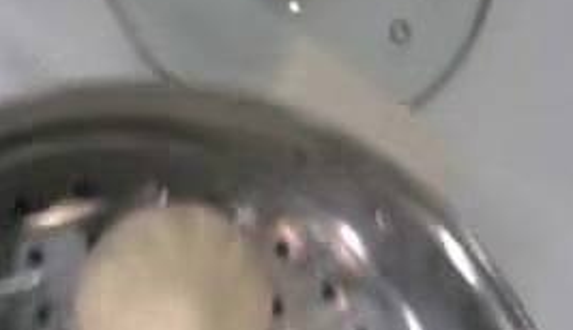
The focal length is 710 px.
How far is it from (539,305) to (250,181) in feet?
1.035

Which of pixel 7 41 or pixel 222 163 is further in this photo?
pixel 7 41

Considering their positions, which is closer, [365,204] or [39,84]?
[365,204]

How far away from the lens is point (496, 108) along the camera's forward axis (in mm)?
521

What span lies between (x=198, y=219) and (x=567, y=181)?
345 mm

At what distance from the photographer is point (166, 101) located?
239mm

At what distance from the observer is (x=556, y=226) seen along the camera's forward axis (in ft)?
1.714

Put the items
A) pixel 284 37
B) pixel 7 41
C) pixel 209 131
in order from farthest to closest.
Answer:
pixel 284 37 > pixel 7 41 > pixel 209 131

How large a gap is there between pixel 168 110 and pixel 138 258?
6.2 cm

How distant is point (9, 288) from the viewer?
265 mm

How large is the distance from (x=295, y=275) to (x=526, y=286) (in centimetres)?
27.9

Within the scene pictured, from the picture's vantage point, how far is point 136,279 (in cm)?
26.4

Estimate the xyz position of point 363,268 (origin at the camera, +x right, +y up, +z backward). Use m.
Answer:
(0.029, -0.040, -0.278)

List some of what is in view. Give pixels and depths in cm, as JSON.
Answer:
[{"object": "baozi", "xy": [170, 303], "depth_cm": 26.2}]

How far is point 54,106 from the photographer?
229mm

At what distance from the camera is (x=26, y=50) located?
42.2cm

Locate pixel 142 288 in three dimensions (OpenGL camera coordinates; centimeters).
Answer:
(-5.5, -4.7, -26.4)

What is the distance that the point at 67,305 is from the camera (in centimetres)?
27.3
